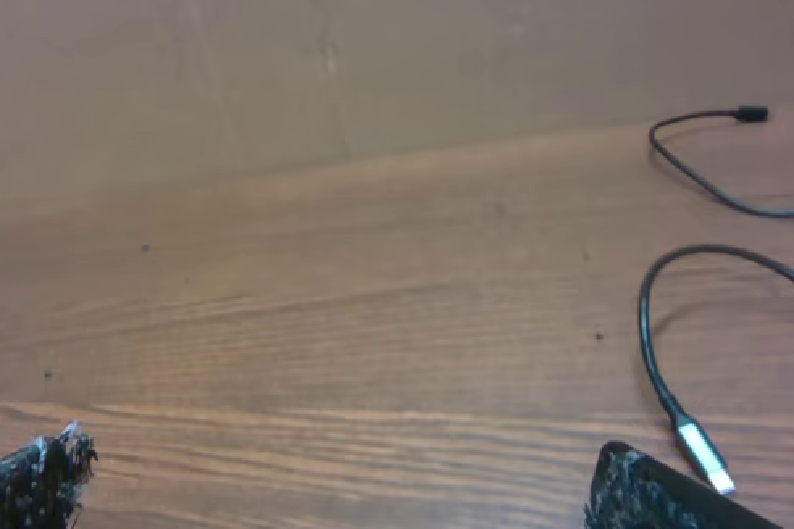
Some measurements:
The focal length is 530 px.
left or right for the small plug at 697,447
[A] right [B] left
A

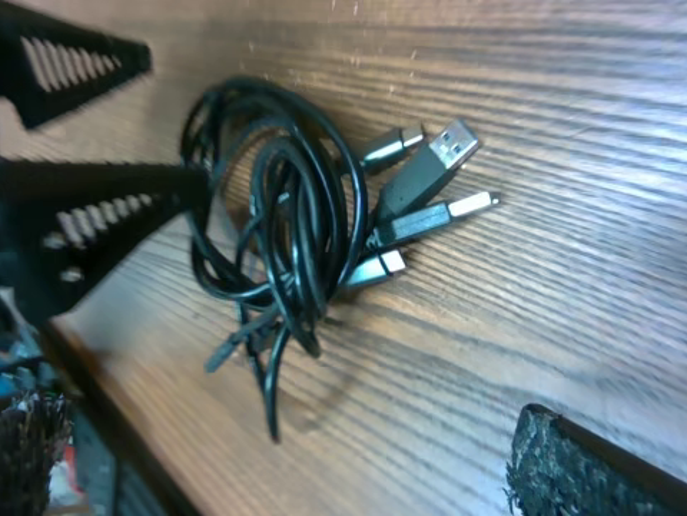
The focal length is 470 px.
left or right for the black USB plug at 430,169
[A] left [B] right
B

